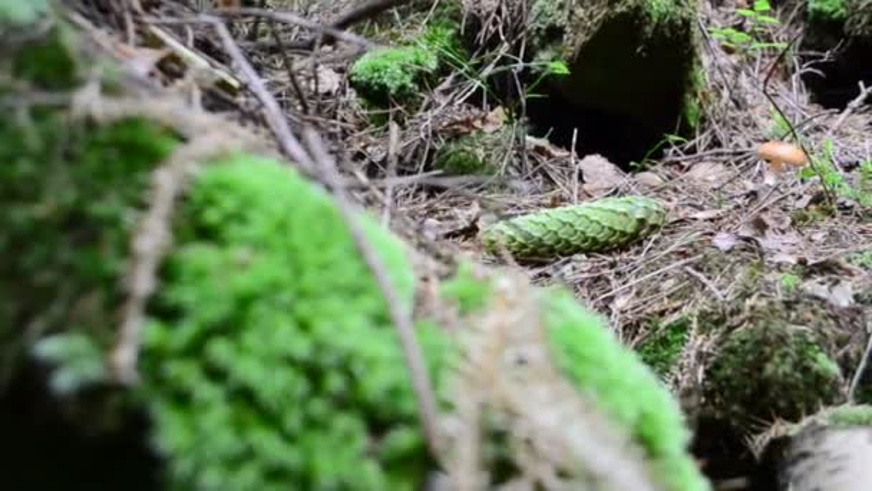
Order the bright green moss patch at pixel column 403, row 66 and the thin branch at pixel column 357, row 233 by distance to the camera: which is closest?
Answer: thin branch
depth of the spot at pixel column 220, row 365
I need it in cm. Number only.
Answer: 48.6
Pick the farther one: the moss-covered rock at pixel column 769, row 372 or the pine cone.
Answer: pine cone
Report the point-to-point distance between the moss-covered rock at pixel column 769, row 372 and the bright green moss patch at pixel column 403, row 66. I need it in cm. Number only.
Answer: 47.6
